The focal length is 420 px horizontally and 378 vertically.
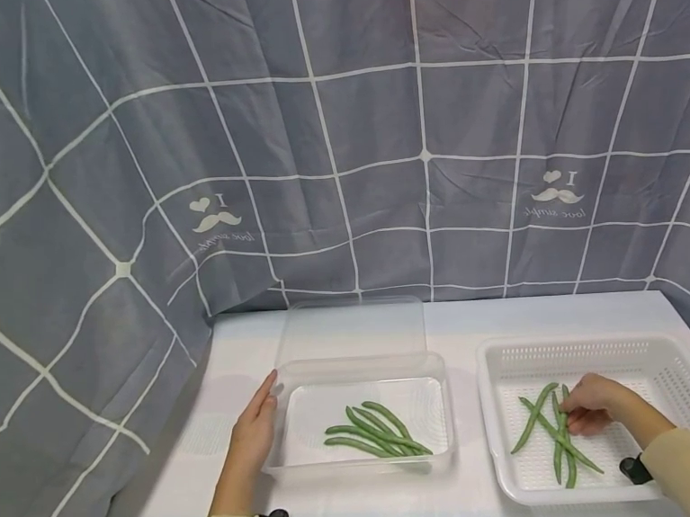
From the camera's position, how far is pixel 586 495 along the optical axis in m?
0.51

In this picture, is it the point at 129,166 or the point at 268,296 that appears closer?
the point at 129,166

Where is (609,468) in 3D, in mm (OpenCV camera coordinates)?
(383, 342, 579)

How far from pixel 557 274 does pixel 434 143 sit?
0.41 meters

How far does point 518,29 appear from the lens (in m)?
0.53

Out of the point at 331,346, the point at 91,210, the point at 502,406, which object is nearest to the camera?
the point at 91,210

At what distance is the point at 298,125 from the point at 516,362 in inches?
22.01

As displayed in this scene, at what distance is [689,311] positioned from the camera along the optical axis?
0.76 m

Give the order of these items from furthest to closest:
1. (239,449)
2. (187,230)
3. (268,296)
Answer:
(268,296)
(187,230)
(239,449)

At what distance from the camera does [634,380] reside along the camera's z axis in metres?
0.68

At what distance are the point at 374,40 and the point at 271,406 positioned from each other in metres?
0.61

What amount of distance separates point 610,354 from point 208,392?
709mm

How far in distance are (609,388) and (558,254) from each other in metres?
0.33

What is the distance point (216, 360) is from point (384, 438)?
37.5 cm

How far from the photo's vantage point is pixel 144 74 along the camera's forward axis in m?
0.62

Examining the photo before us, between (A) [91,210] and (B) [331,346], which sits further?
(B) [331,346]

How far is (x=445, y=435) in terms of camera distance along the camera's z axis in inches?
26.95

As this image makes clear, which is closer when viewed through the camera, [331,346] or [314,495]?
[314,495]

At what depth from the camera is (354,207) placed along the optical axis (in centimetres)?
75.9

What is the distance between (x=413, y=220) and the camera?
78.2 centimetres

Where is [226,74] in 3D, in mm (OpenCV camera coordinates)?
(-165, -290, 627)

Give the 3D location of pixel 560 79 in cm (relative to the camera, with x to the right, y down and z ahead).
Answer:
(30.7, -28.7, 55.4)

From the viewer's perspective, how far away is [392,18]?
545 mm
